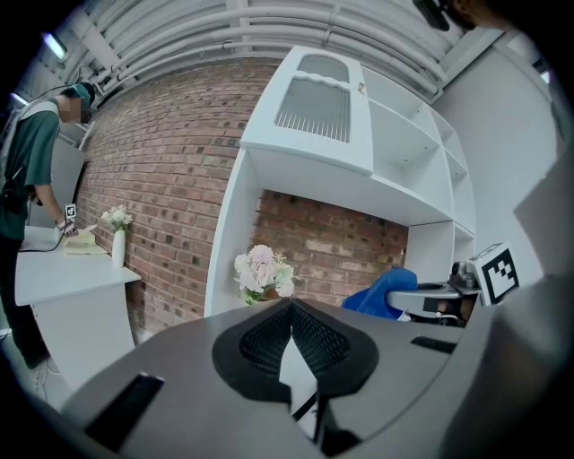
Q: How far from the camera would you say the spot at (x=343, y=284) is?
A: The spot at (x=343, y=284) sits 22.6 inches from the camera.
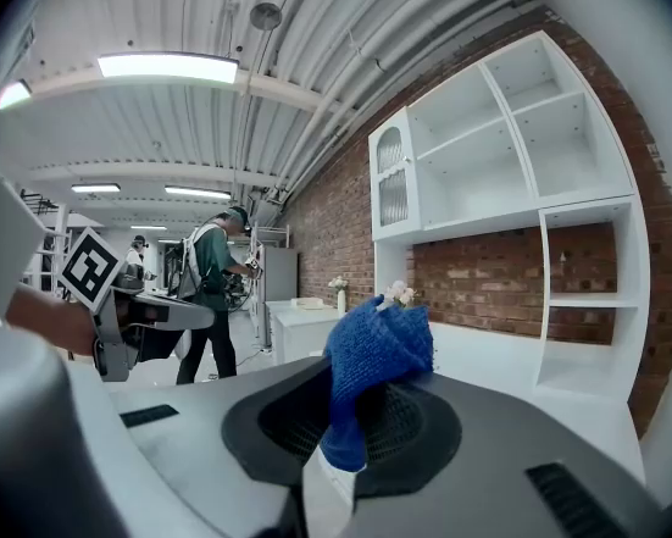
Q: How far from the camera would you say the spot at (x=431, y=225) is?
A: The spot at (x=431, y=225) sits 27.9 inches from the camera.
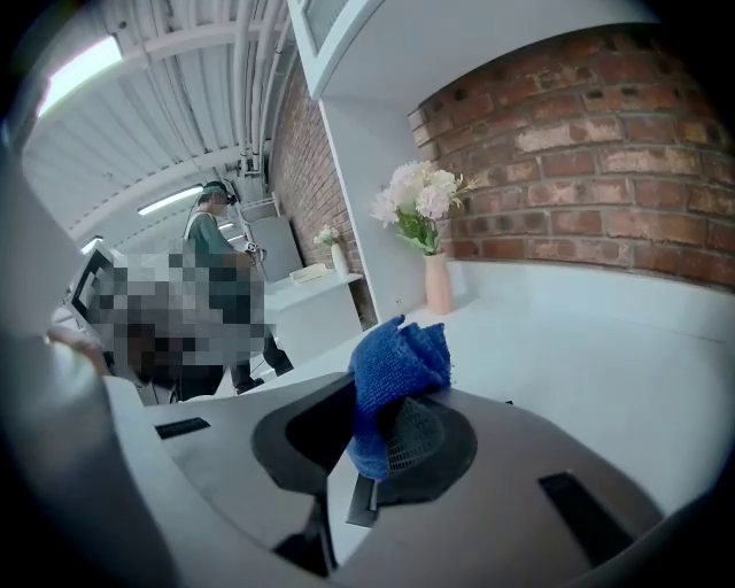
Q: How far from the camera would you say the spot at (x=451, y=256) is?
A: The spot at (x=451, y=256) sits 20.2 inches from the camera.
